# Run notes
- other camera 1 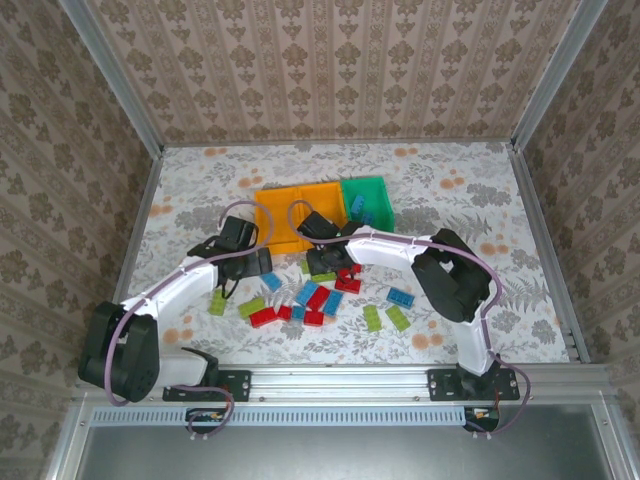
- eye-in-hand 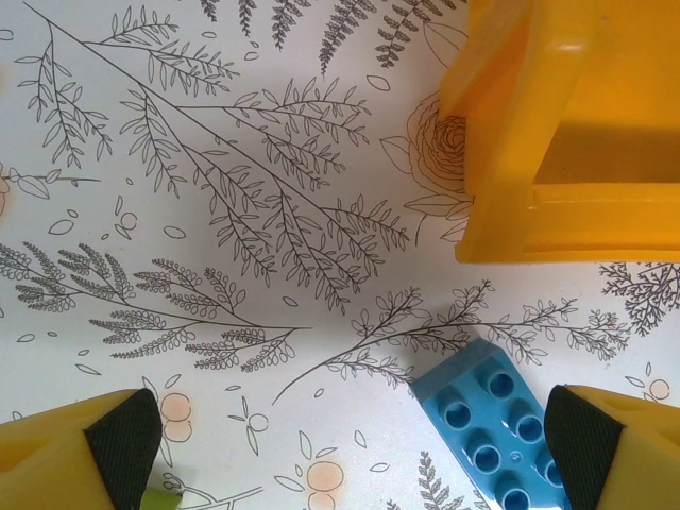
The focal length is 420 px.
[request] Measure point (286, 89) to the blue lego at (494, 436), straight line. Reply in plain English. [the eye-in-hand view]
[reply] The Euclidean distance from point (286, 89) to the blue lego at (494, 436) measures 135mm.
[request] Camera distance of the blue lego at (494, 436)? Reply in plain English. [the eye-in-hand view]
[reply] The camera sees the blue lego at (494, 436) at a depth of 128mm.
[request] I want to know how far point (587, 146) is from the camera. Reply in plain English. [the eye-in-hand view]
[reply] Point (587, 146) has a depth from the camera of 149mm.
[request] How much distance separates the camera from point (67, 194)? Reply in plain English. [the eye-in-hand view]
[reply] The distance from the camera to point (67, 194) comes out to 145mm.
